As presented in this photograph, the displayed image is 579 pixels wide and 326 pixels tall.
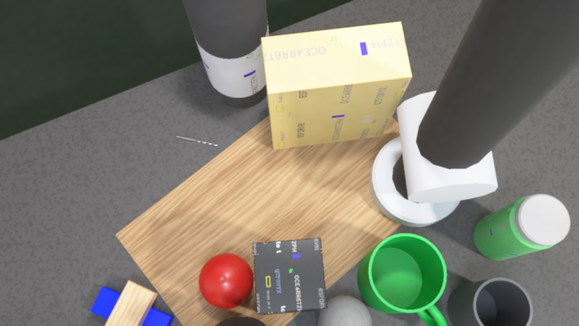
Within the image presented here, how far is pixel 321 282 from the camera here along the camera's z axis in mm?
528

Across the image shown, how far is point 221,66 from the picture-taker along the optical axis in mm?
653

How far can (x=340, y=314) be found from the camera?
2.101ft

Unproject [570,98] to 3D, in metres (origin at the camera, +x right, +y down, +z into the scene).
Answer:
(0.401, -0.092, 0.782)

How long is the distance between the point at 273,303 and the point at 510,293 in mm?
299

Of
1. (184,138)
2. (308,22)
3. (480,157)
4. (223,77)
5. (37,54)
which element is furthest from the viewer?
(37,54)

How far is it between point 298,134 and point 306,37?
0.513 feet

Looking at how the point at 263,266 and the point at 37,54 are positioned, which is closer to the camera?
the point at 263,266

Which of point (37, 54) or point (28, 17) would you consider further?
point (37, 54)

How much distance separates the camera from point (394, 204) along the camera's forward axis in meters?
0.705

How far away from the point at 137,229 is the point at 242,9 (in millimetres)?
341

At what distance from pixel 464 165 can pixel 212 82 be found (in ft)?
1.167

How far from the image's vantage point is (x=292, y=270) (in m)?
0.531

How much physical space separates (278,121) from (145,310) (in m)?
0.279

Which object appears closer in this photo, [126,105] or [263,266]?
[263,266]

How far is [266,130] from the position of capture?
769 millimetres

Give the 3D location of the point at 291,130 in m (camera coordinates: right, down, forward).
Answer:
(0.003, -0.041, 0.692)

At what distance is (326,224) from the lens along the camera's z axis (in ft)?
2.407

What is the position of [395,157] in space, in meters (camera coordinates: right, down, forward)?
(0.139, -0.007, 0.722)

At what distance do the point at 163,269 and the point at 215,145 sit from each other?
0.181 metres

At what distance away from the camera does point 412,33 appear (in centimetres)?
81.1

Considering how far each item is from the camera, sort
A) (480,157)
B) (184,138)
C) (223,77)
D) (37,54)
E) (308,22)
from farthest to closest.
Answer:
(37,54)
(308,22)
(184,138)
(223,77)
(480,157)

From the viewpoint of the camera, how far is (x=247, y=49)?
0.620m
